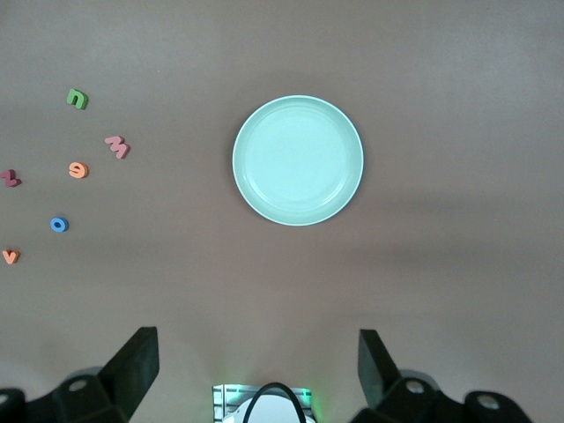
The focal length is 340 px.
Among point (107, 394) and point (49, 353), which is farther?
point (49, 353)

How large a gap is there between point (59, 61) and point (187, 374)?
0.58 meters

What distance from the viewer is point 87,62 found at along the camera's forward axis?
505 mm

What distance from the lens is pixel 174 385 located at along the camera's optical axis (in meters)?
0.68

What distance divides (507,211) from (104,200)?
66.9 cm

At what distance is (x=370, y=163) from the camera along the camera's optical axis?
54.0 centimetres

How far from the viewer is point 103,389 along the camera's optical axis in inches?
4.28

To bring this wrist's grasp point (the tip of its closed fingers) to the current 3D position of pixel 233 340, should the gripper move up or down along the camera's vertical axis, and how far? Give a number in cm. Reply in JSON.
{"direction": "down", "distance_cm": 18.1}

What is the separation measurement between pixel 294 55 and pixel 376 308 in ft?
1.47

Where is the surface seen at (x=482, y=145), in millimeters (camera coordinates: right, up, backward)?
(310, 105, -528)

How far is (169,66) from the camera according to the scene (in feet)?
1.66

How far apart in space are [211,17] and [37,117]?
1.031ft

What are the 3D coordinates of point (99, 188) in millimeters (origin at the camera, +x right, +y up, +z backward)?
(-306, 41, -561)

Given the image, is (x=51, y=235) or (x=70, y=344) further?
(x=70, y=344)

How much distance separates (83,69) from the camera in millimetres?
508

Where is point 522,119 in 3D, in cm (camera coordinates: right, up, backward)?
(36.4, 14.3, -51.6)

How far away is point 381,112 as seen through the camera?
518 millimetres

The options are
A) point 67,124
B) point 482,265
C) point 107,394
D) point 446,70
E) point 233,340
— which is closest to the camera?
point 107,394

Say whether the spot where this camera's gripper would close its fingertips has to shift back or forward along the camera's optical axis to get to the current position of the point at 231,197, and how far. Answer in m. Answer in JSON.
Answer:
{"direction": "forward", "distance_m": 0.398}

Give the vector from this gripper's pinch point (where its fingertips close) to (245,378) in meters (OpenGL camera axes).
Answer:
(-0.065, -0.265, -0.501)

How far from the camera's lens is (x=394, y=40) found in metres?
0.49

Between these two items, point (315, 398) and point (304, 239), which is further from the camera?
point (315, 398)

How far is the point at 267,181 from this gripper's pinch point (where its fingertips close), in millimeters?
397

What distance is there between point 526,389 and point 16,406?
83.5cm

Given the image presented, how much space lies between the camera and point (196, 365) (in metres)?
0.66

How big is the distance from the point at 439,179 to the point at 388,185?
8.2 centimetres

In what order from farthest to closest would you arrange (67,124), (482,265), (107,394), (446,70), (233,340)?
(233,340)
(482,265)
(67,124)
(446,70)
(107,394)
